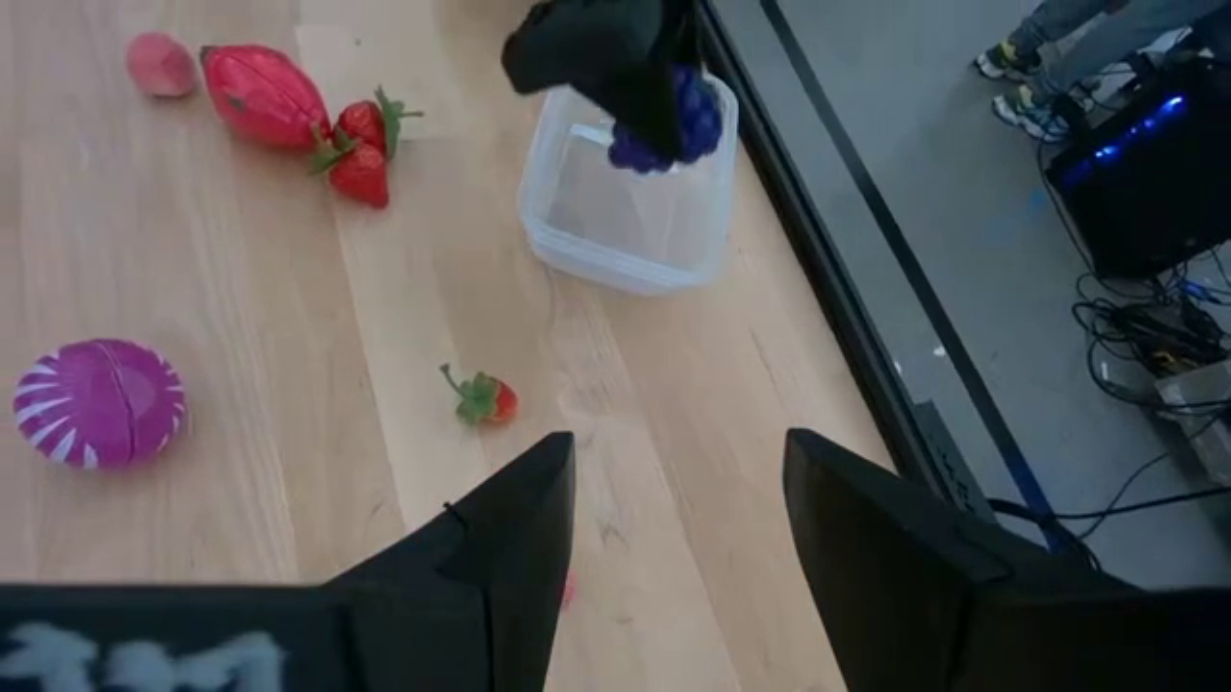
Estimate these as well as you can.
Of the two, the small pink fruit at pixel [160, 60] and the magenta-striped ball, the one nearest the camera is the magenta-striped ball.
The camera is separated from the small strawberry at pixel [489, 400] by 32.5 cm.
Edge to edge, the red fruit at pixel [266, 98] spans 4.7 cm.
